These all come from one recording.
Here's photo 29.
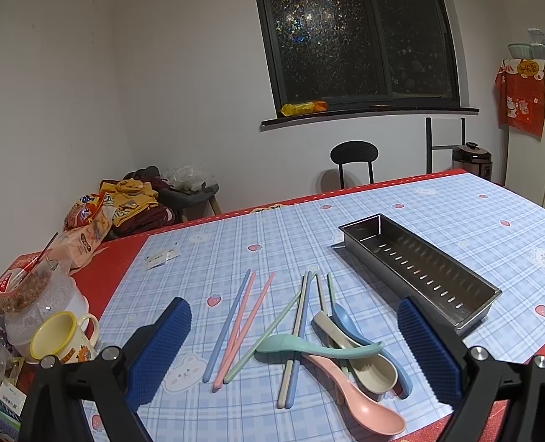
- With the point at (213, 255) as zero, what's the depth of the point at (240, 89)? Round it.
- 70 centimetres
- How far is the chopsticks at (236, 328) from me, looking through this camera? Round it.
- 32 centimetres
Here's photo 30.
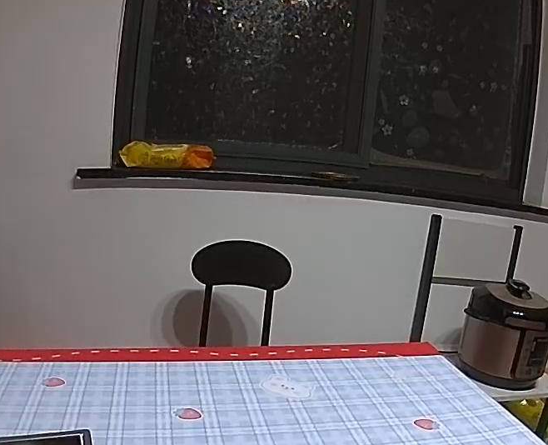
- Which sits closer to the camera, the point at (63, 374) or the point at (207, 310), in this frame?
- The point at (63, 374)
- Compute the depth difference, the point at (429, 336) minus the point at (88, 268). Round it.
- 28 centimetres
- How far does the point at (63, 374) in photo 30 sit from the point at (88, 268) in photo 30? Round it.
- 80 centimetres
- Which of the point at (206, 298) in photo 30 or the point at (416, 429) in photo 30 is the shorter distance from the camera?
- The point at (416, 429) in photo 30
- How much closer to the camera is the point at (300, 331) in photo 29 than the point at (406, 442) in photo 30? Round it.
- 19 centimetres
